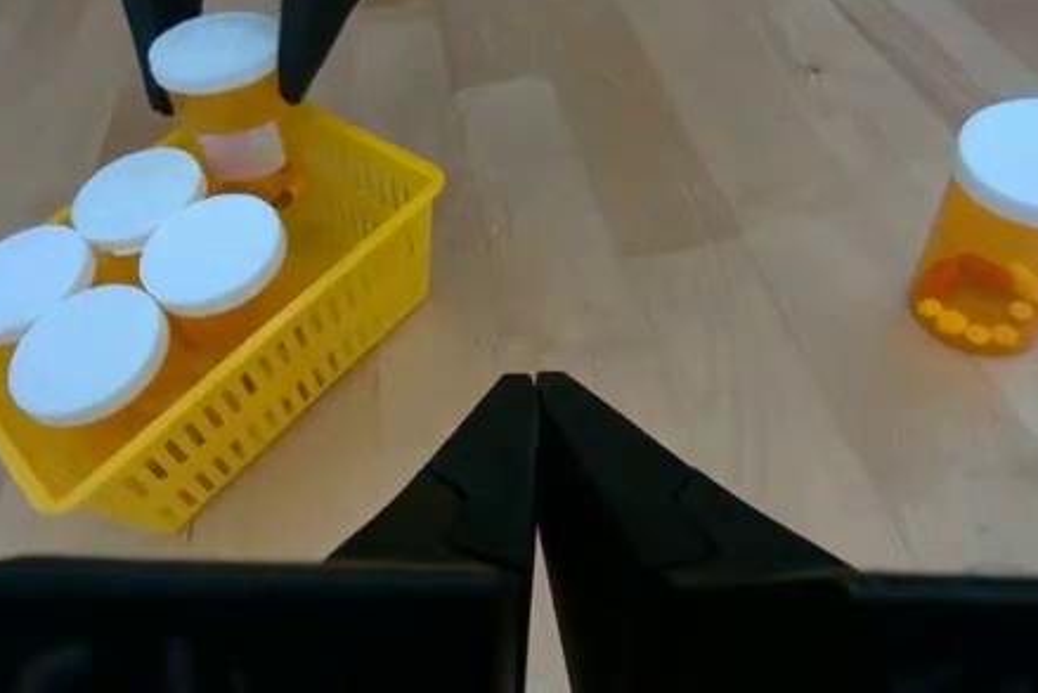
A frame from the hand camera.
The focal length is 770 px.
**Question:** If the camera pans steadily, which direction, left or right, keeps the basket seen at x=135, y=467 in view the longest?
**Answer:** left

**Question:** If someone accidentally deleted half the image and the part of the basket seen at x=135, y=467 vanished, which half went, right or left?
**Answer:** left

